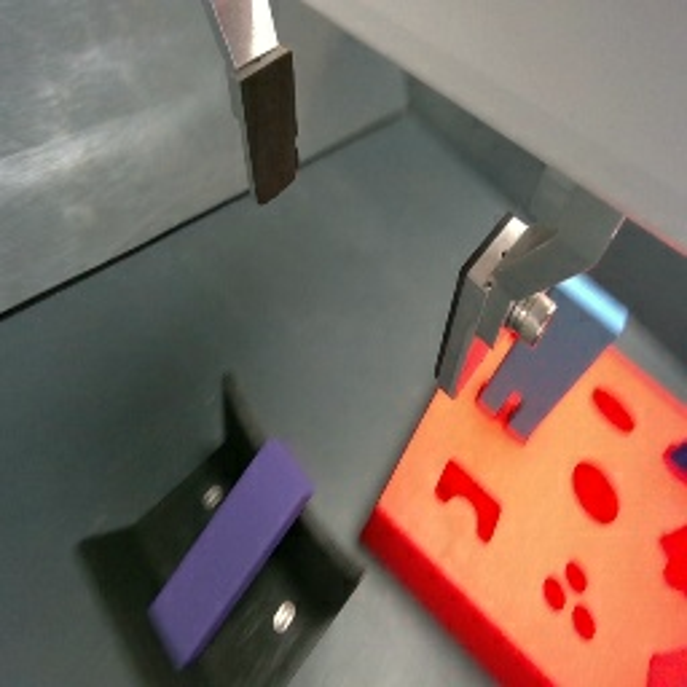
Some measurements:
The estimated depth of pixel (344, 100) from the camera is 51.6 cm.
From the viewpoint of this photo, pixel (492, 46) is 7.2 cm away.
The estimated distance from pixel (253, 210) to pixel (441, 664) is 34.5 cm.
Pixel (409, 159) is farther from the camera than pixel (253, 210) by 10.1 cm.
